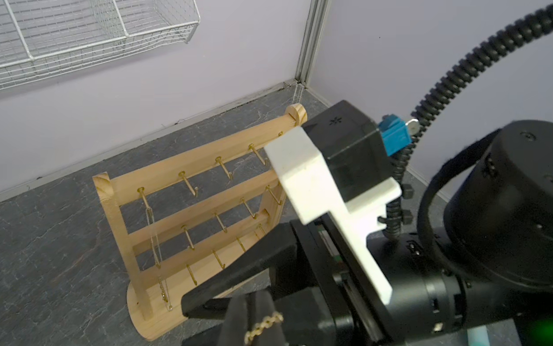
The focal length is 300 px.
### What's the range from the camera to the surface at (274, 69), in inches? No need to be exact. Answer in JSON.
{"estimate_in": 33}

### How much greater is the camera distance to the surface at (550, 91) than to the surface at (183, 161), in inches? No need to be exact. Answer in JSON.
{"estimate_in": 10}

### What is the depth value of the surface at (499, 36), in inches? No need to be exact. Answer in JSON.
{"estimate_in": 5}

